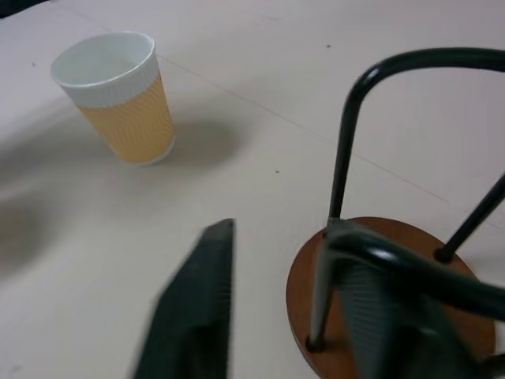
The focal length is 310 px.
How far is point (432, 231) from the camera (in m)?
0.20
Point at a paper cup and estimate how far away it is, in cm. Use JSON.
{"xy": [132, 120], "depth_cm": 22.9}
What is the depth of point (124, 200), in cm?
24.6
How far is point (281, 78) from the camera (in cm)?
32.2
